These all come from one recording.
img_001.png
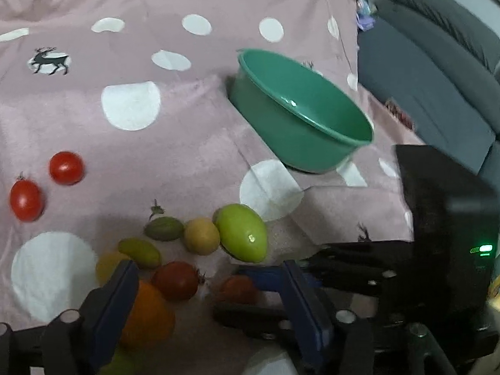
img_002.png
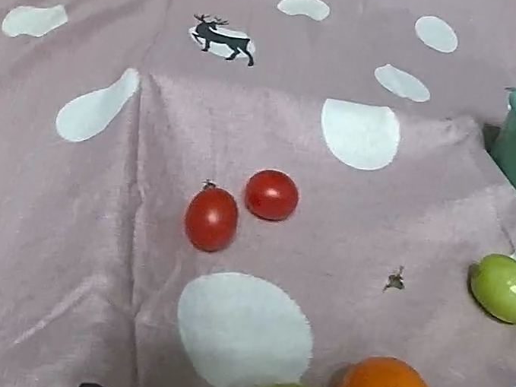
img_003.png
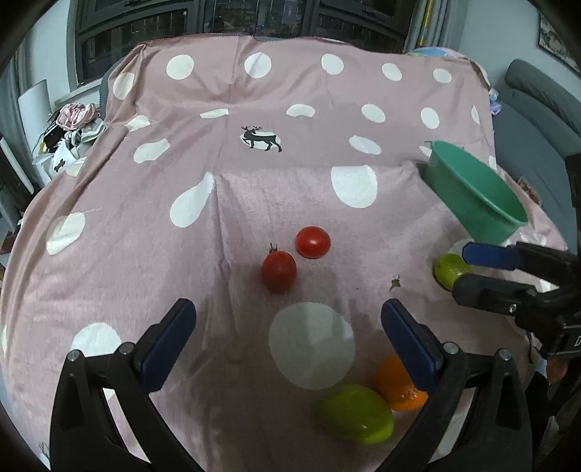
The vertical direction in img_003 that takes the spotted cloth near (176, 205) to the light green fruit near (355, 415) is down.
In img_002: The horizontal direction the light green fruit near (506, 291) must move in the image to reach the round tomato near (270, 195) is left.
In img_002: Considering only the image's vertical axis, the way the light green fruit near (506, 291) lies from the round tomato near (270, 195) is down.
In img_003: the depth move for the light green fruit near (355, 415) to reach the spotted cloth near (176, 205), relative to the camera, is farther
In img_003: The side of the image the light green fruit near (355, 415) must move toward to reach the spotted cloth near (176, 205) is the left.
